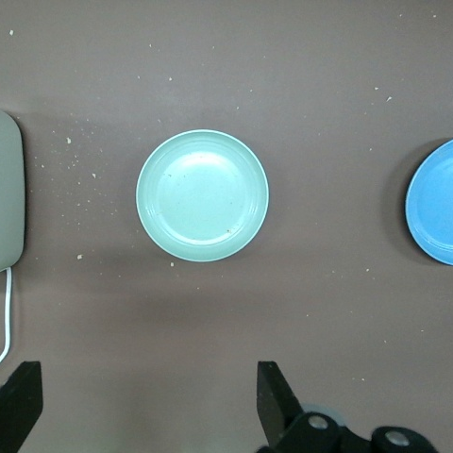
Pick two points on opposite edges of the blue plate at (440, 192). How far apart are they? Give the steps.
True span ≈ 16.9 cm
Opposite edges: (439, 147), (439, 260)
Apparent span = 260 − 147 = 113 px
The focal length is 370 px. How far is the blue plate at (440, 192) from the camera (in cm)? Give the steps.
Distance from the camera = focal length × true span / apparent span = 370 × 16.9 / 113 = 55.3 cm
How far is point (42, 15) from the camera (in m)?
0.535
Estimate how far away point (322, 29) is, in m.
0.523
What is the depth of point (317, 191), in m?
0.561
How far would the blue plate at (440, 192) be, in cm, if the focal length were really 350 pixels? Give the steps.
Distance from the camera = focal length × true span / apparent span = 350 × 16.9 / 113 = 52.3 cm
